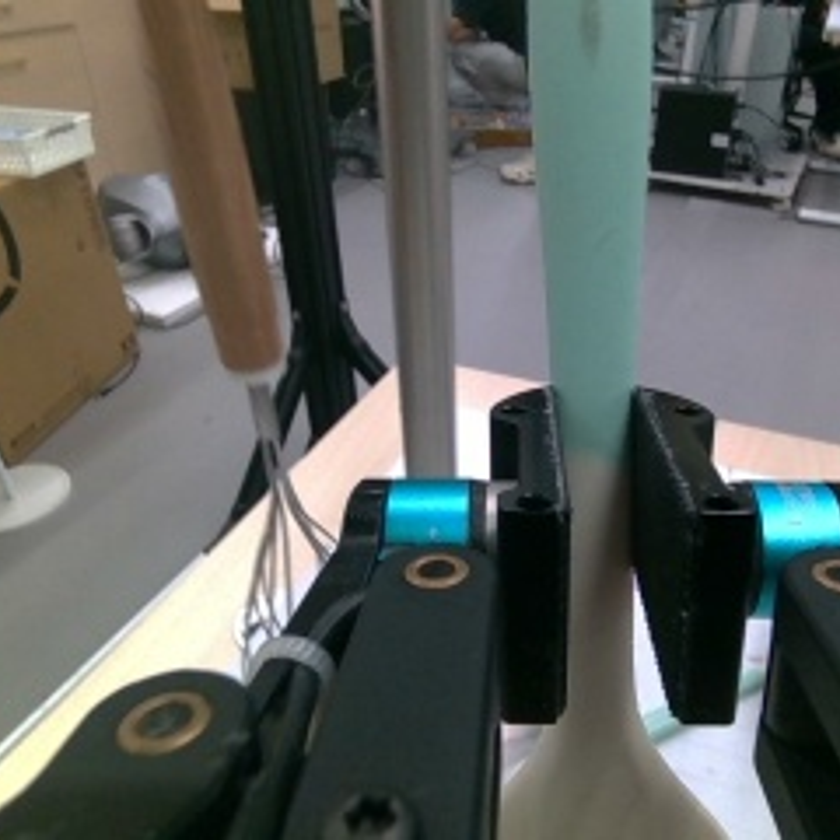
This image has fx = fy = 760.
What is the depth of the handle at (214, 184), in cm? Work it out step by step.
Real size ≈ 1.6 cm
Opposite edges: (178, 192), (246, 178)
Size in pixels = √((246 − 178)² + (192 − 178)²) = 69 px
Distance from the camera = focal length × real size / size in pixels = 760 × 1.6 / 69 = 17.6 cm
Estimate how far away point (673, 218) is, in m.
2.92
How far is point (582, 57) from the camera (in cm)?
8.9
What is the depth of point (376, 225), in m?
2.87
